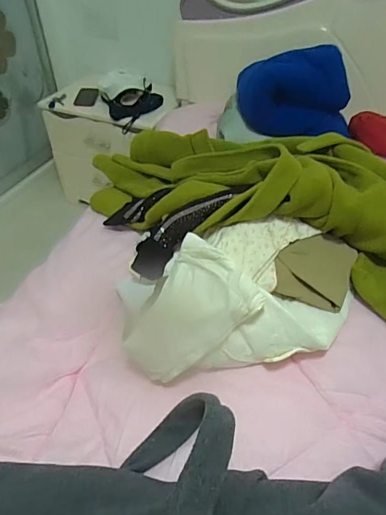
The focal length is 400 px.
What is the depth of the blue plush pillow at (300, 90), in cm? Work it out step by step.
Endpoints: (236, 91), (350, 91)
Physical size ≈ 34.4 cm
Size in pixels = 350 - 236 = 114 px
Depth = focal length * physical size / size in pixels = 400 * 34.4 / 114 = 120.7 cm
